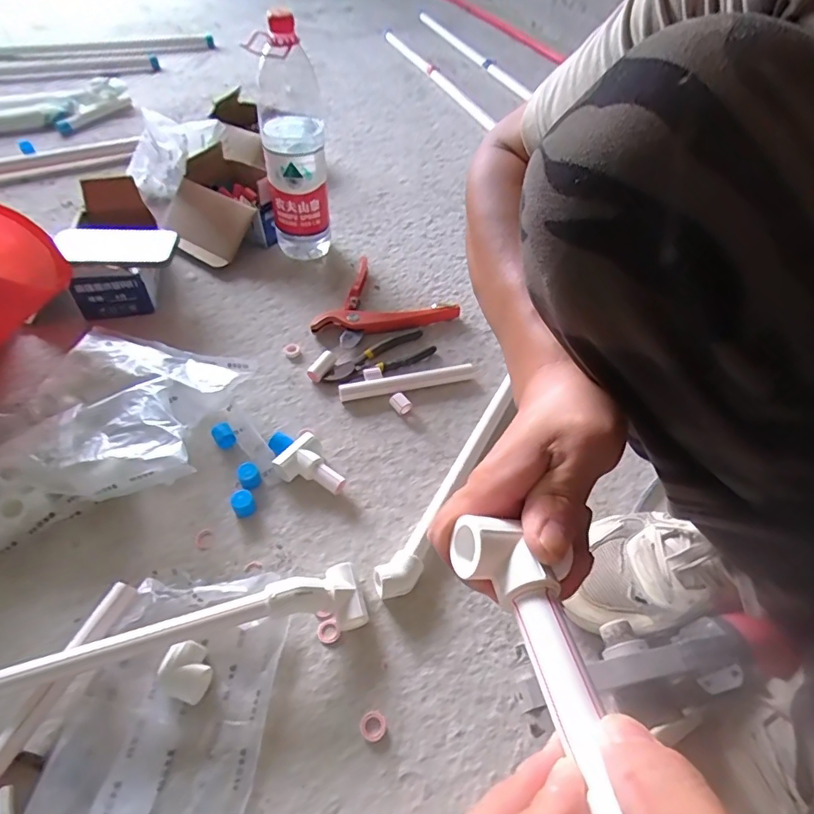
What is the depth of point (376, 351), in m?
0.675
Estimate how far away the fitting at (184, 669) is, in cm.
43.1
